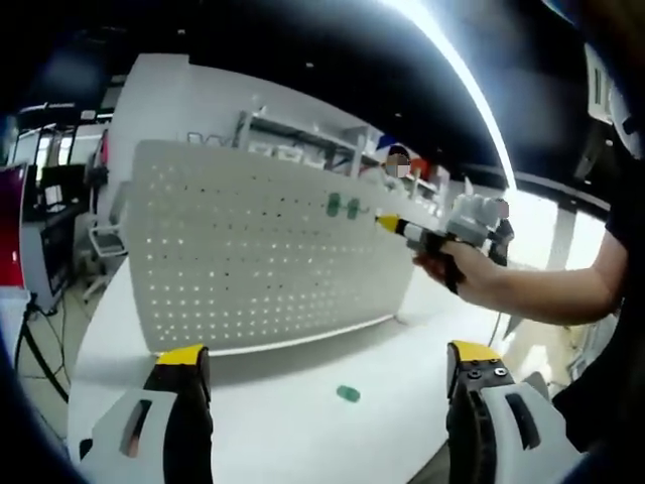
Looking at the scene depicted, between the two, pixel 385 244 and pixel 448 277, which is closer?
pixel 448 277

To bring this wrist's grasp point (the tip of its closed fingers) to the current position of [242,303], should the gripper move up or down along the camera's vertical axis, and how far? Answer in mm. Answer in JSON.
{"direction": "down", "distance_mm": 48}

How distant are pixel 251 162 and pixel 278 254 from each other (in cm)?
16.0

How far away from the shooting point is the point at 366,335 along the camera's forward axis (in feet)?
1.780

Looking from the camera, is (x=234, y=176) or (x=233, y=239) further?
(x=233, y=239)

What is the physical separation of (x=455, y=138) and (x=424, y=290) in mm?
3606

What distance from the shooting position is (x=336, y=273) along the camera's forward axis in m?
0.453

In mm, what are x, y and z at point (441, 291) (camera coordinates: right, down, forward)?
(613, 237, 1001)

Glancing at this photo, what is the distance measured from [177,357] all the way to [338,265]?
38.8 centimetres

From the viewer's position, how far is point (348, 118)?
3.106 metres

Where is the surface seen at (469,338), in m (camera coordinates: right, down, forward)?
(0.494, 0.315, 0.571)

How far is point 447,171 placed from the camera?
4.614m

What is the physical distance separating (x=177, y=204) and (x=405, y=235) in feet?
1.110

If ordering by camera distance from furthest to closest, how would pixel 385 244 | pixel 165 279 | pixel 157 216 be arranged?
pixel 385 244 → pixel 165 279 → pixel 157 216

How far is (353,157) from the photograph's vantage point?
286.1cm

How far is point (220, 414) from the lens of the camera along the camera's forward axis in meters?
0.223

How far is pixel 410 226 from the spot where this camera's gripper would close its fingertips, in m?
0.237

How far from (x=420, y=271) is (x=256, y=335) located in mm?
1184

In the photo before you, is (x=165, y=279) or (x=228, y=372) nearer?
(x=165, y=279)

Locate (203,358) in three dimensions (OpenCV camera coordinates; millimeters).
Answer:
(-61, 55, 83)

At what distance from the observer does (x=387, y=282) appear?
58.1 cm

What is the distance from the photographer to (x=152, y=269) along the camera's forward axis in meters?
0.243

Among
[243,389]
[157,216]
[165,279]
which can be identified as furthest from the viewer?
[243,389]

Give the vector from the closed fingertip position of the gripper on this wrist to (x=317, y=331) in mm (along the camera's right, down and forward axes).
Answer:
(-17, 149, 358)

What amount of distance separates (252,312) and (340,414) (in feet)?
0.804

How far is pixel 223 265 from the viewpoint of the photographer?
1.022 feet

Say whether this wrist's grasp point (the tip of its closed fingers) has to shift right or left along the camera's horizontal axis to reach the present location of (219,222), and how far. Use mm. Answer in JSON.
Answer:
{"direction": "left", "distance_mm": 156}
